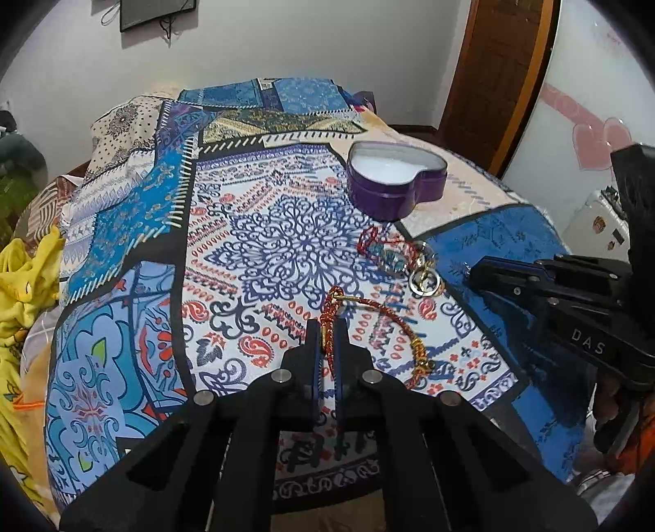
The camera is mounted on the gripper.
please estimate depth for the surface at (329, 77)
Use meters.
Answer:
Roughly 1.268 meters.
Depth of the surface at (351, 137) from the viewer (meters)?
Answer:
I'd estimate 0.328 meters.
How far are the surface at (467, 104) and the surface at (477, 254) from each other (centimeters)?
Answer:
approx 205.9 centimeters
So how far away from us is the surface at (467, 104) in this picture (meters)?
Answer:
Close to 1.477 meters.
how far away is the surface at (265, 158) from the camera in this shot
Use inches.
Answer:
10.7 inches from the camera.
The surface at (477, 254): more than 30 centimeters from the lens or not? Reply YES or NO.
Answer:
NO
